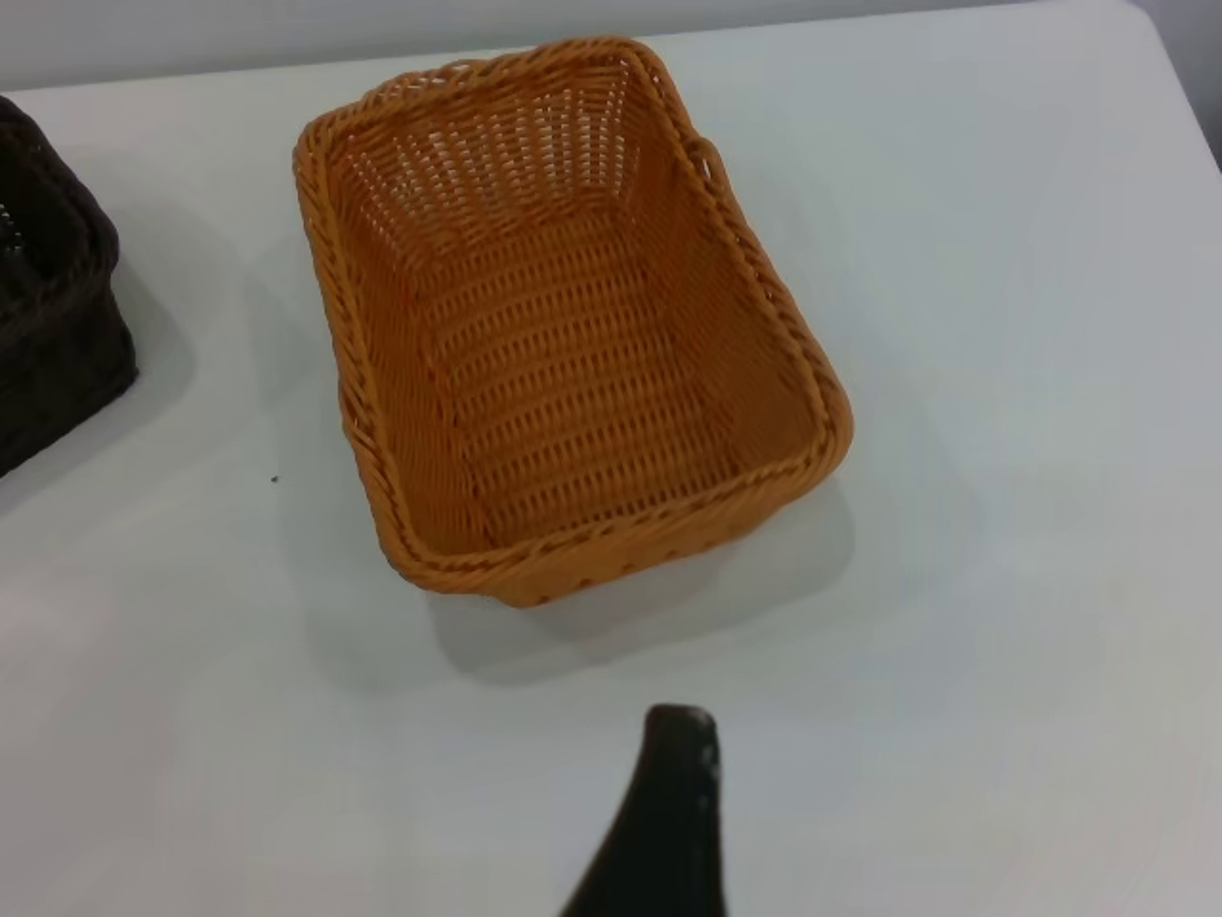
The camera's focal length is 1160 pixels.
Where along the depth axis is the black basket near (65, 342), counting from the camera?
Depth: 55.2 centimetres.
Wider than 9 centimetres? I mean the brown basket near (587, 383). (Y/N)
Y.
